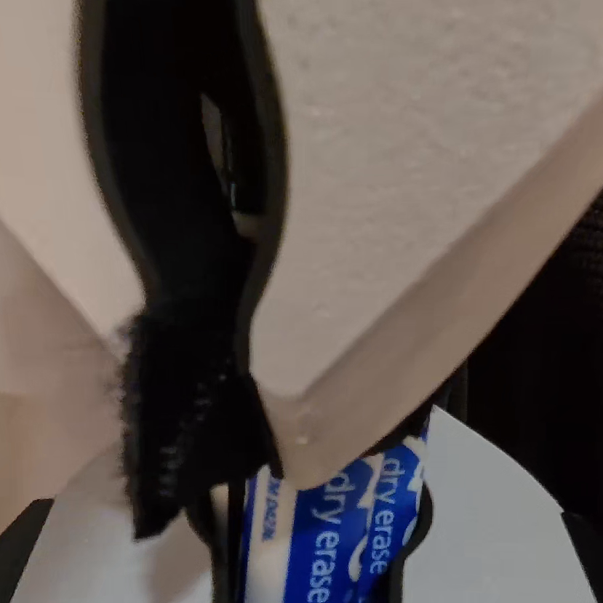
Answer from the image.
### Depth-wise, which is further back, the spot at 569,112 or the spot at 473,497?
the spot at 473,497

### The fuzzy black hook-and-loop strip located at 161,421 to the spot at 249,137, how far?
2.8 centimetres

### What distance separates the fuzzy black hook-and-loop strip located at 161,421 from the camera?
4.7 centimetres

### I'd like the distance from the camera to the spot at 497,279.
4.3 centimetres

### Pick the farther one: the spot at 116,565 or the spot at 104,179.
the spot at 116,565

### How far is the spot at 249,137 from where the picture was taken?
5.9 centimetres

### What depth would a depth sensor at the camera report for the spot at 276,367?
4.7 centimetres

